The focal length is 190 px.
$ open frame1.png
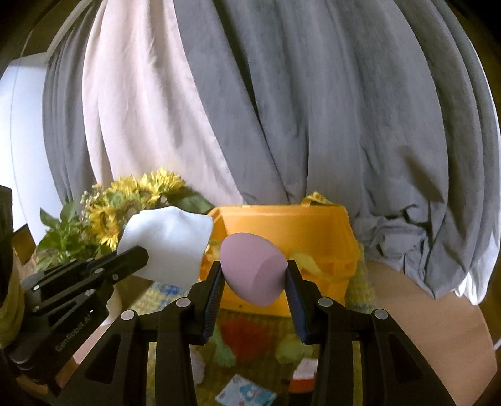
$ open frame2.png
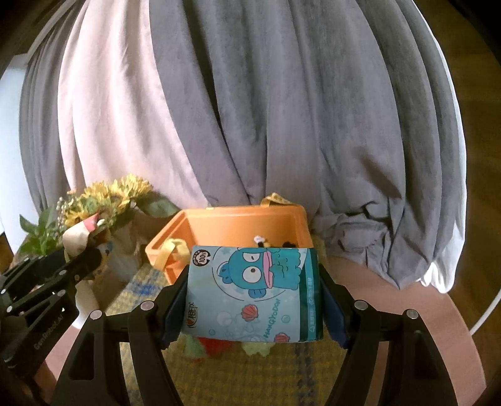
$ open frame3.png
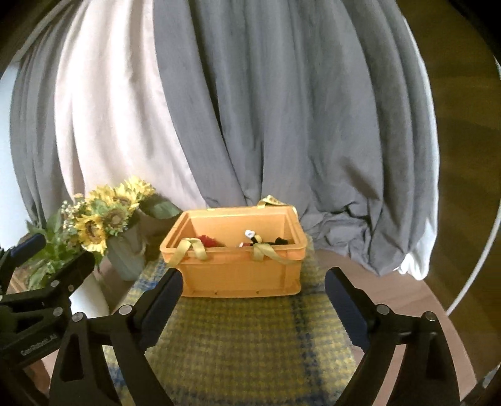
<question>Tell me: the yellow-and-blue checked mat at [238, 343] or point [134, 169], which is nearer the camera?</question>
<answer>the yellow-and-blue checked mat at [238, 343]</answer>
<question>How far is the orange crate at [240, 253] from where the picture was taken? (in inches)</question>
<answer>13.8 in</answer>
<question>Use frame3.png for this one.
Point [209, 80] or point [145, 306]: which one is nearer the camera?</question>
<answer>point [145, 306]</answer>
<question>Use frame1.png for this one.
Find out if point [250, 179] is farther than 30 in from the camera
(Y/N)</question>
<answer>N</answer>
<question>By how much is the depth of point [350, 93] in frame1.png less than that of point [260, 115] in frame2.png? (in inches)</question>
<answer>3.9 in</answer>
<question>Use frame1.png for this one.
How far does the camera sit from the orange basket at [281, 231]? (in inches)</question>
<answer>17.2 in</answer>
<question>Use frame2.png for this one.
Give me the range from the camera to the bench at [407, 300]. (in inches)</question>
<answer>11.5 in</answer>
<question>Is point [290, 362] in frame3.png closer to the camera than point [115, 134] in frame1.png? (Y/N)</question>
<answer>Y</answer>
